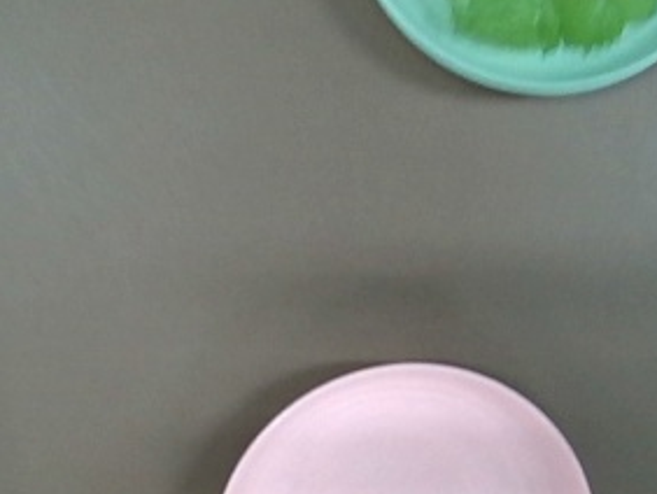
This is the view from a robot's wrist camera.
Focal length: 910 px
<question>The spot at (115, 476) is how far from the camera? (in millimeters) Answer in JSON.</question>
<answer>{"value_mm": 451}</answer>
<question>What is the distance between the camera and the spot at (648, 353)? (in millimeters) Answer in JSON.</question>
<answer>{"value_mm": 487}</answer>
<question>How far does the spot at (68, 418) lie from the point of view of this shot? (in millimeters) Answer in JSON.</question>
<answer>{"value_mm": 446}</answer>
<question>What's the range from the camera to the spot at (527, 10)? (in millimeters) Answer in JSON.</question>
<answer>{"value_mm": 448}</answer>
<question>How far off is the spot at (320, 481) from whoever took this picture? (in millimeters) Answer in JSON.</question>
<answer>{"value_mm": 462}</answer>
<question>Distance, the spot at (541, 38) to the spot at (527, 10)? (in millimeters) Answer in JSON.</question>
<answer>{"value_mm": 16}</answer>
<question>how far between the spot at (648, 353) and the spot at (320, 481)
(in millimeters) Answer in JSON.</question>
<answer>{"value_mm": 187}</answer>
